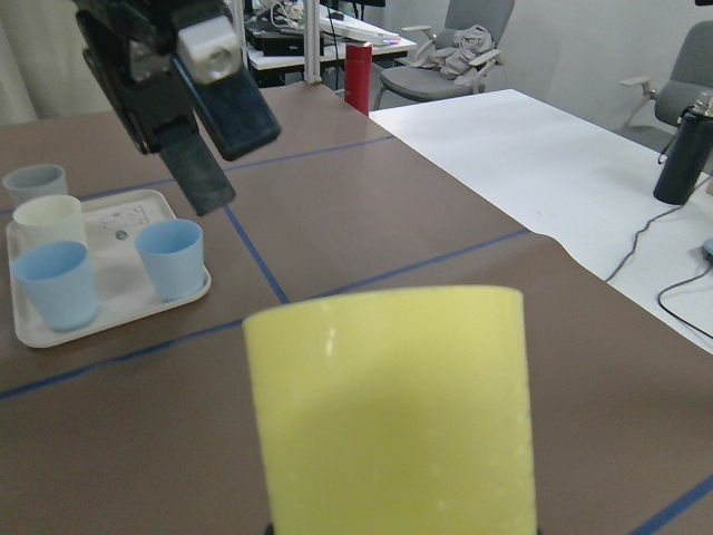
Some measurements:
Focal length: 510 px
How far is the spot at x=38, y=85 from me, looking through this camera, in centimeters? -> 156.4 centimeters.
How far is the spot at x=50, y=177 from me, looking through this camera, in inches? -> The spot at x=50, y=177 sits about 28.6 inches away.
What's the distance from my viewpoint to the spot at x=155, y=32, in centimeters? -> Estimated at 25.0 centimeters.
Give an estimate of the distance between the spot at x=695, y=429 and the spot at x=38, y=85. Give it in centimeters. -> That's roughly 182.6 centimeters.
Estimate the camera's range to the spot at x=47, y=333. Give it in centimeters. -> 58.5 centimeters, roughly.
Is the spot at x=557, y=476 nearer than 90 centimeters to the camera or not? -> Yes.
